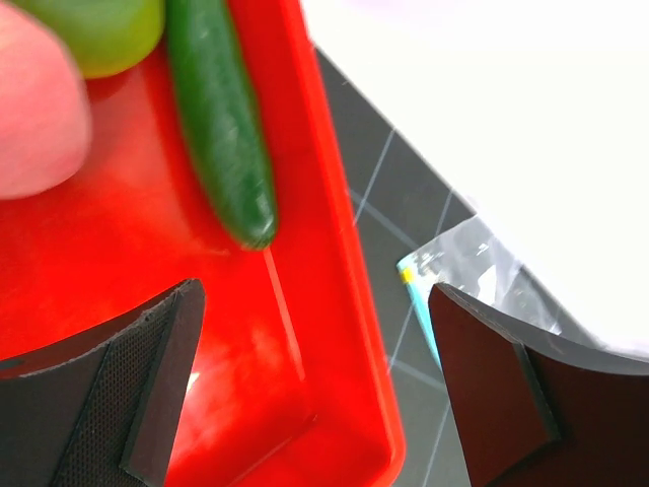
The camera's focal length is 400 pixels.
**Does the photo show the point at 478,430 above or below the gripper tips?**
below

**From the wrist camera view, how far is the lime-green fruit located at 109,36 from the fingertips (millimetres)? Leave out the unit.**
148

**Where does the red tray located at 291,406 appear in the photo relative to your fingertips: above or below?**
below

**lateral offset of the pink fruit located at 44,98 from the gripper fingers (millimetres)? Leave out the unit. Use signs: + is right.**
-104

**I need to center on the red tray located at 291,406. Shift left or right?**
left

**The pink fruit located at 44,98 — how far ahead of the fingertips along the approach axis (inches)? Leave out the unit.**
2

